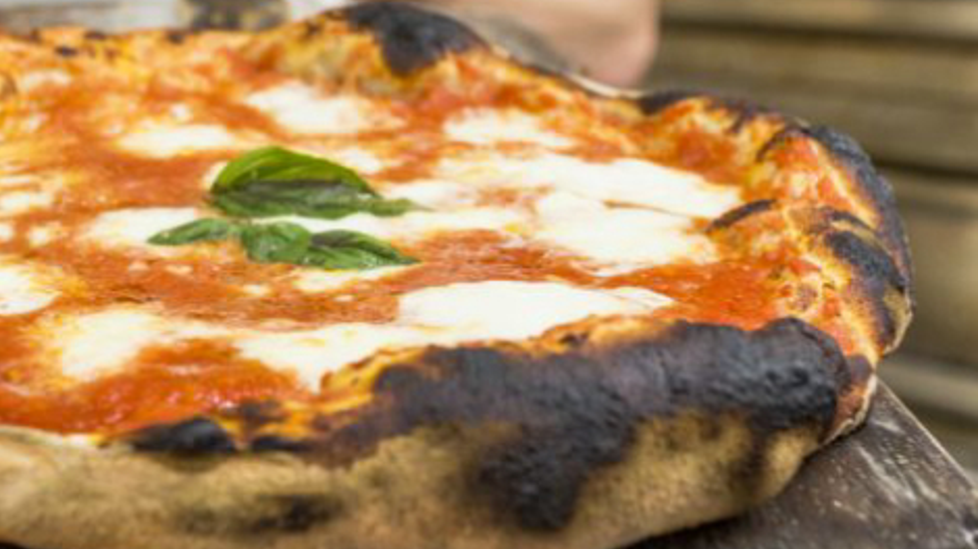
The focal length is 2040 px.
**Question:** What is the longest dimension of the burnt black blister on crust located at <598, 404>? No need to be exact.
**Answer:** About 122 mm.

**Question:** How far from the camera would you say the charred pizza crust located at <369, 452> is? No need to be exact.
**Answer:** About 458 mm.

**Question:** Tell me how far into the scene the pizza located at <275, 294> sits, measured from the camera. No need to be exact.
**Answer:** About 553 mm.

